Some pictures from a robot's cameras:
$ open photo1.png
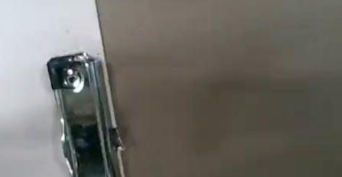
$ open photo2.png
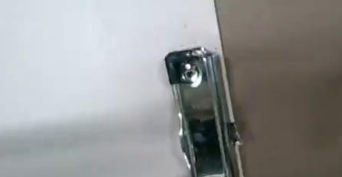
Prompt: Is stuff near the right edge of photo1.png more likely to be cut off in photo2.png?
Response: Yes

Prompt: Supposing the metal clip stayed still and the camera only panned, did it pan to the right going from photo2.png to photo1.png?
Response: Yes

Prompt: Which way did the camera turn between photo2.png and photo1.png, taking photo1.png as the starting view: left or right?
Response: Left

